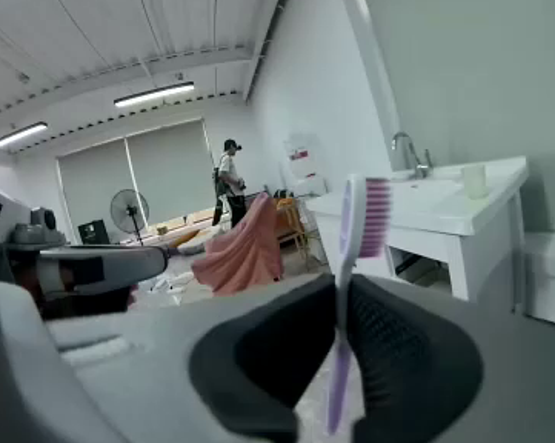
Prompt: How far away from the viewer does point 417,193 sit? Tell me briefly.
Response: In this image, the depth of point 417,193 is roughly 87.4 centimeters.

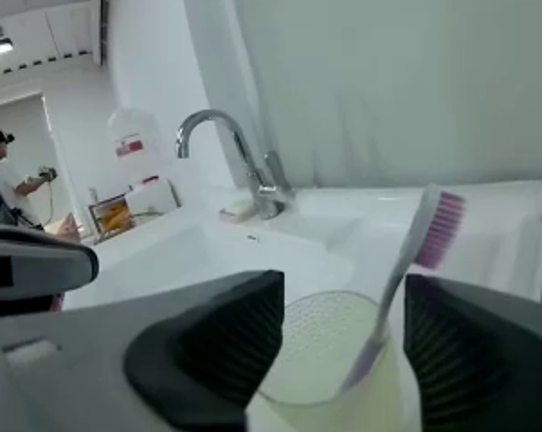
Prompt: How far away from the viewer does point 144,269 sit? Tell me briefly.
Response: In this image, the depth of point 144,269 is roughly 75.9 centimeters.

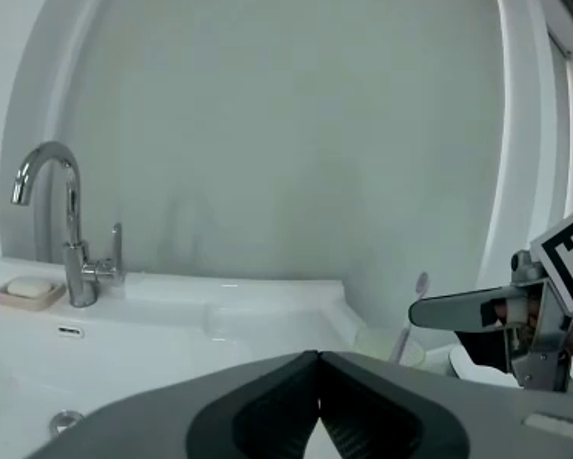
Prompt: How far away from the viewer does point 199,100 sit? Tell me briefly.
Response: In this image, the depth of point 199,100 is roughly 52.0 centimeters.

